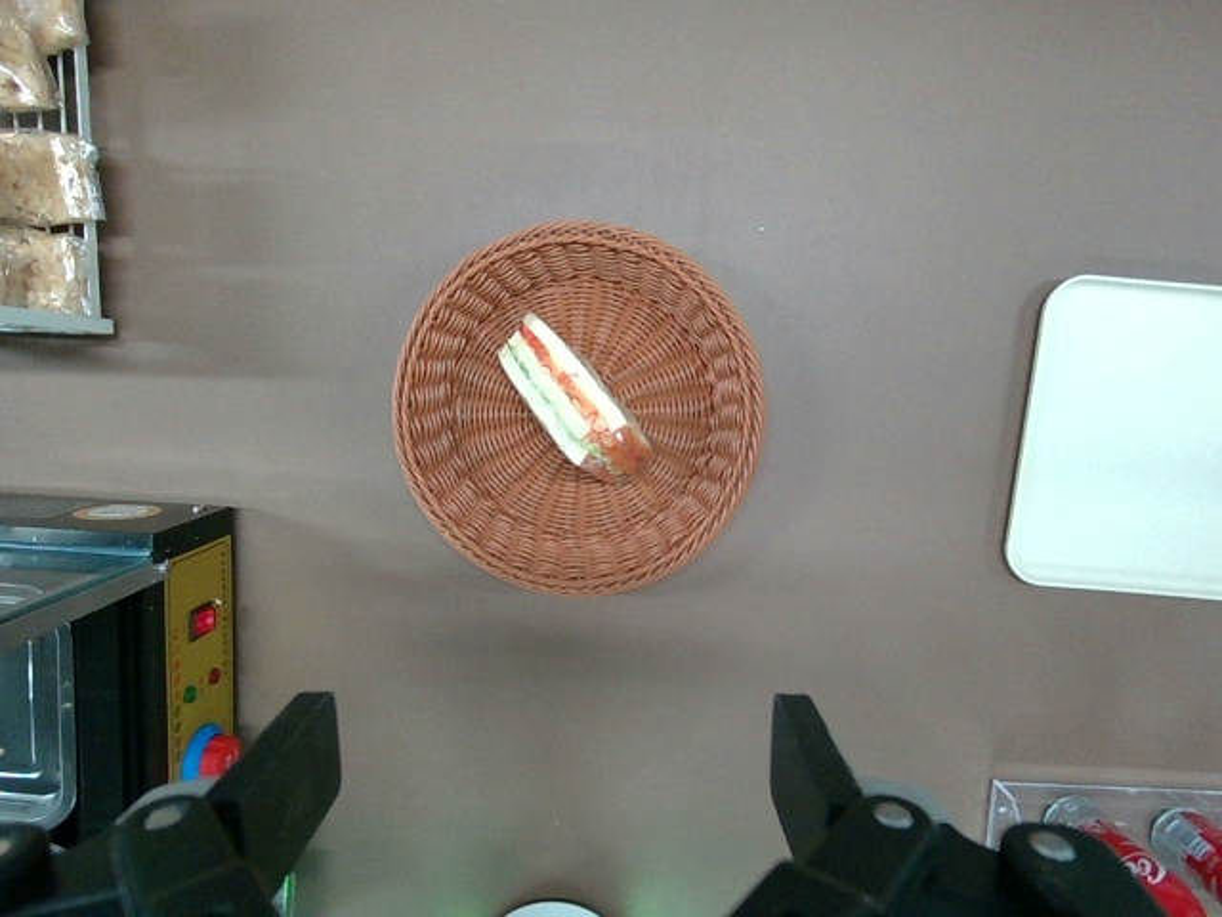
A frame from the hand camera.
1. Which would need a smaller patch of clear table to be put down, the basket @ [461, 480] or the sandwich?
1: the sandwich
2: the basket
1: the sandwich
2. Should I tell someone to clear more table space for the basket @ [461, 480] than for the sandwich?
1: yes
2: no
1: yes
